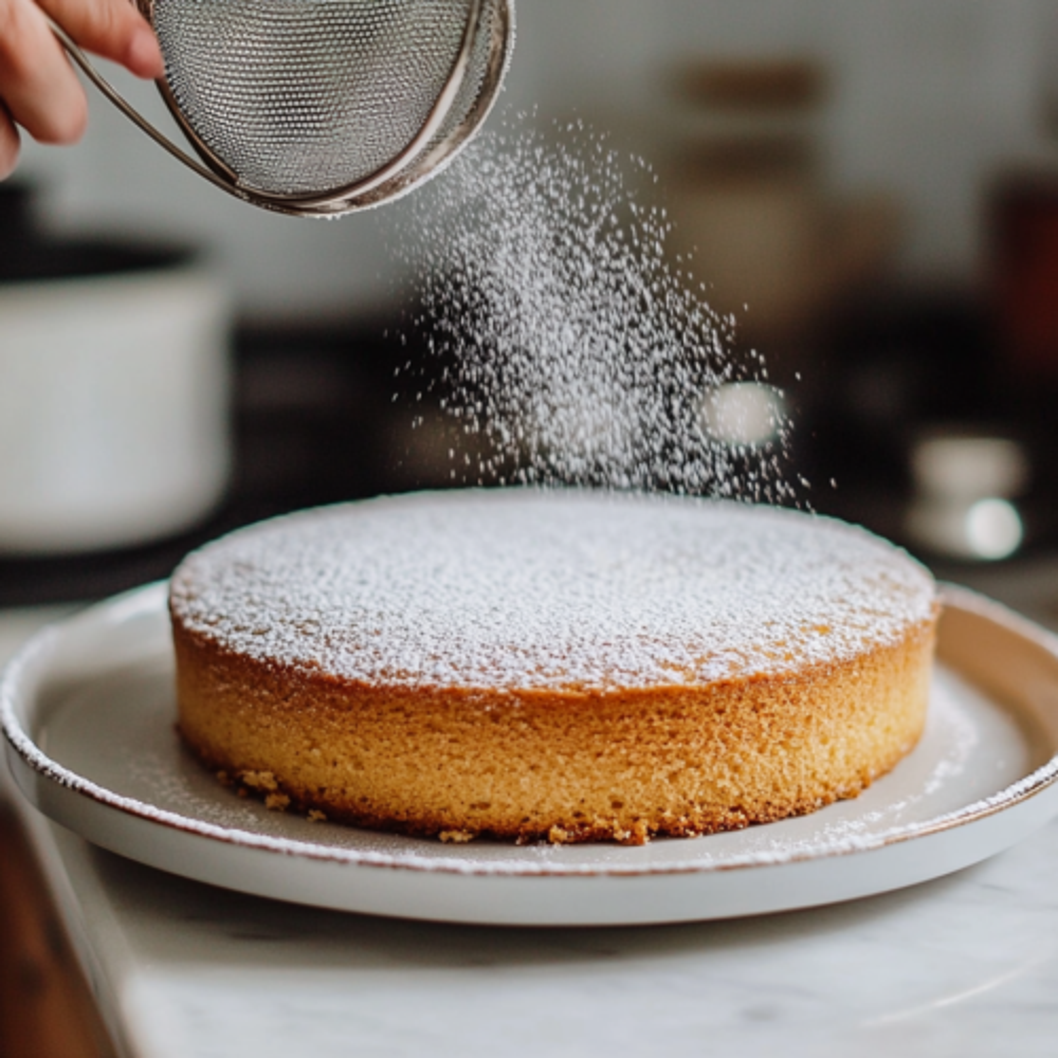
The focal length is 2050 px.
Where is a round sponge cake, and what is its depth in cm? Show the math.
Pixel: (553, 661)
Edge pixels: (178, 661), (927, 667)
Span in the image = √((927 - 178)² + (667 - 661)²) = 749 px
Physical span ≈ 20.0 cm
Depth = focal length × physical span / span in the image = 2050 × 20.0 / 749 = 54.7 cm
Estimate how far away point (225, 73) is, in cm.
59.0
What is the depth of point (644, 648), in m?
0.536
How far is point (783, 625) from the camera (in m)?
0.555
